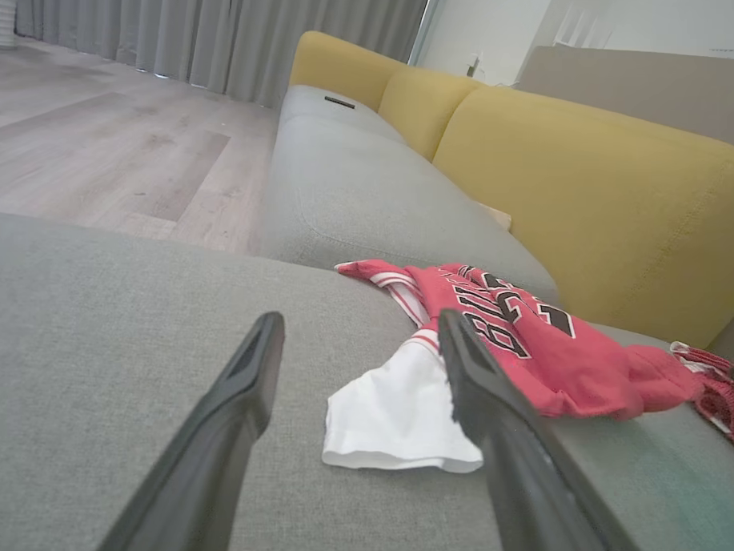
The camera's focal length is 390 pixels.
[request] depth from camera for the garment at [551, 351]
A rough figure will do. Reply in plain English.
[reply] 13in or so.
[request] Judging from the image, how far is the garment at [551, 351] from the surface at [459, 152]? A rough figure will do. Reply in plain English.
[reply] Roughly 50in.
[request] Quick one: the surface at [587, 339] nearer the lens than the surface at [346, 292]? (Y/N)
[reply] Y
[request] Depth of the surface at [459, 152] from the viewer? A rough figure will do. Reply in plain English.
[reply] 58in or so.
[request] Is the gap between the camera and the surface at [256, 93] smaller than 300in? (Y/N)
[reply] Y
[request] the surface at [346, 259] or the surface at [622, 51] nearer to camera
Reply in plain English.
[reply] That's the surface at [346, 259].
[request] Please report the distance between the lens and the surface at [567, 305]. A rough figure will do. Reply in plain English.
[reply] Depth: 32in.
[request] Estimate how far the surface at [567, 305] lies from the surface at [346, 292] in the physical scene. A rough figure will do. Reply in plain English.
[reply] That's roughly 24in.
